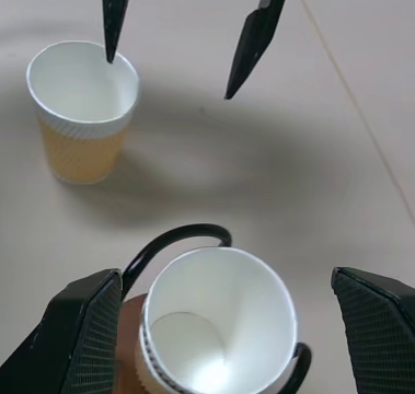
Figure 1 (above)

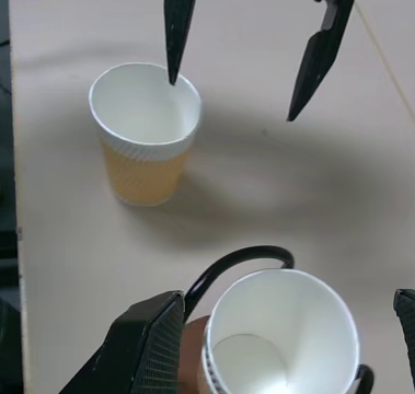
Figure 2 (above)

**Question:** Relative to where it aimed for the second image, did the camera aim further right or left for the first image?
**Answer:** right

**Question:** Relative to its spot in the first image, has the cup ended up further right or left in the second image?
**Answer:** right

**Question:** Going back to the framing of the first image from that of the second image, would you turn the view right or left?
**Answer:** right

